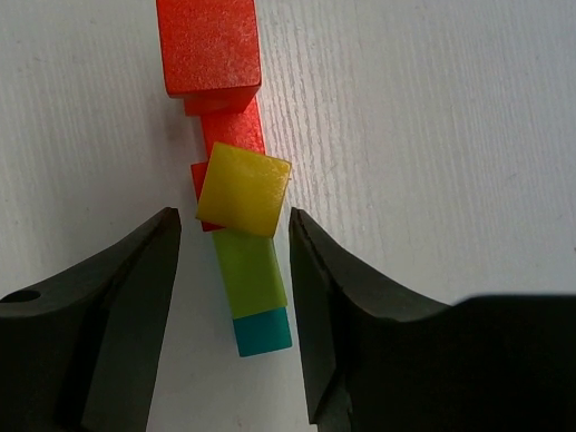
1. Which would a lidar pulse from the camera bounce back from sooner: the teal block located at (263, 332) or the yellow cube located at (245, 182)?
the yellow cube
2. Suppose both were swapped for identical balls at the same spots. Which ball would appear tinier, the teal block located at (263, 332) or the yellow cube located at (245, 182)?
the teal block
